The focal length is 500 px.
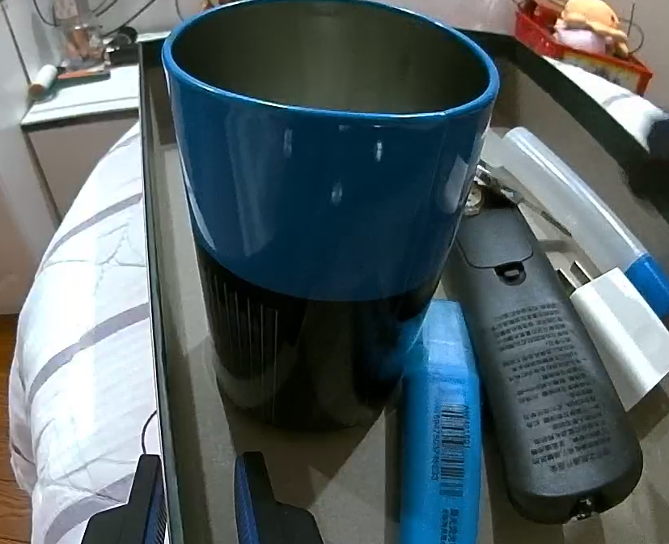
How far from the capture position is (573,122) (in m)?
0.259

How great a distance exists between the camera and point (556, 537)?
0.138m

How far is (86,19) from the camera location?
2.877 ft

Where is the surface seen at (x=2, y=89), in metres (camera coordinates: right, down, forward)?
(-0.570, -0.361, 0.721)

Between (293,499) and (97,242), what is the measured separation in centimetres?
14.1

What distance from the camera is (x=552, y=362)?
0.150m

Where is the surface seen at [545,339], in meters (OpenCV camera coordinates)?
(0.072, 0.020, 0.156)

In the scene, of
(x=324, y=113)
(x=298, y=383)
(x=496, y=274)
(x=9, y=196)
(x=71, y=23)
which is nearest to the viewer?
(x=324, y=113)

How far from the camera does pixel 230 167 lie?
8.8 cm

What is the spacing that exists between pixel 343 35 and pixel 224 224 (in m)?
0.061

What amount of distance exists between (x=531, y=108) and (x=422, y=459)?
0.795 feet

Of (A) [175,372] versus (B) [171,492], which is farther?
(A) [175,372]

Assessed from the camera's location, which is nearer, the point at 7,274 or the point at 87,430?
the point at 87,430

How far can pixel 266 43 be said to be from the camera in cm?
11.7

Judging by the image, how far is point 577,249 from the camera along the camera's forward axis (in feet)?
0.753

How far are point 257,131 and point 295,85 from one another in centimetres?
5.3

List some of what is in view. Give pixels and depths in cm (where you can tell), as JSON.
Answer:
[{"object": "remote", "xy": [544, 359], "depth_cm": 15.1}, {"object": "striped quilt-covered bed", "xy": [80, 326], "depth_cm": 17.1}, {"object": "shallow dark-rimmed tray", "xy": [165, 326]}]

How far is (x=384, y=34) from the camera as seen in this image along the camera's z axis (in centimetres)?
11.7
